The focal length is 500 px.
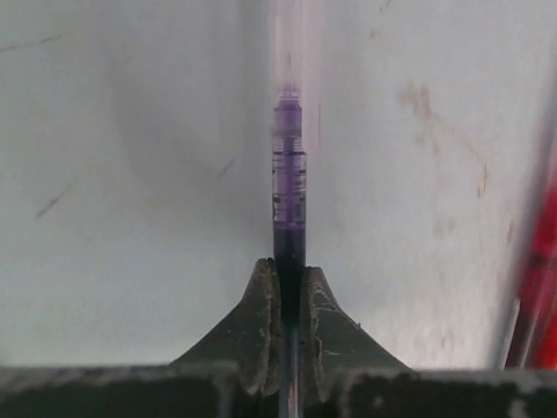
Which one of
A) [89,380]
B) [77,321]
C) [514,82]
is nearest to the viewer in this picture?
[89,380]

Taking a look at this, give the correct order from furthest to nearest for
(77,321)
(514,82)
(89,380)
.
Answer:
1. (77,321)
2. (514,82)
3. (89,380)

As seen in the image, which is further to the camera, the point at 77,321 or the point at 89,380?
the point at 77,321

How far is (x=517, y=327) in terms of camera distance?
0.156m

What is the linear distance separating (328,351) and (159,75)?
4.28 inches

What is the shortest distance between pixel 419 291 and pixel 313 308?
6.6cm

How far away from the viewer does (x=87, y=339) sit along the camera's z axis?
0.172m

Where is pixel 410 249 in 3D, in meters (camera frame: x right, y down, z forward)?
(0.043, 0.013, 0.159)

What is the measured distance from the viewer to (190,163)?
0.528ft

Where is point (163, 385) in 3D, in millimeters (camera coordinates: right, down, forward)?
(-8, 12, 34)

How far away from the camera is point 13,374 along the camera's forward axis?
36mm

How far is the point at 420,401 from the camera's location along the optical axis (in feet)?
0.106

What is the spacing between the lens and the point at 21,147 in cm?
16.4

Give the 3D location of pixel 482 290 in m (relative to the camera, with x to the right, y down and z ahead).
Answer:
(0.067, 0.027, 0.159)

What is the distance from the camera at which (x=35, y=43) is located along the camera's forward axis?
159 mm

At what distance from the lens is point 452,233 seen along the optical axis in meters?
0.158

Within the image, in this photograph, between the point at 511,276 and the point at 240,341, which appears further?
the point at 511,276

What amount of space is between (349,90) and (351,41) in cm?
1.5

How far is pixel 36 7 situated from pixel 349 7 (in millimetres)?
96

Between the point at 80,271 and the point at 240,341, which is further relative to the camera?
the point at 80,271

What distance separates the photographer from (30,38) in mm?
159

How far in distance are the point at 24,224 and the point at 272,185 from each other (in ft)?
0.274

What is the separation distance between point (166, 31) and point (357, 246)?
0.295 ft
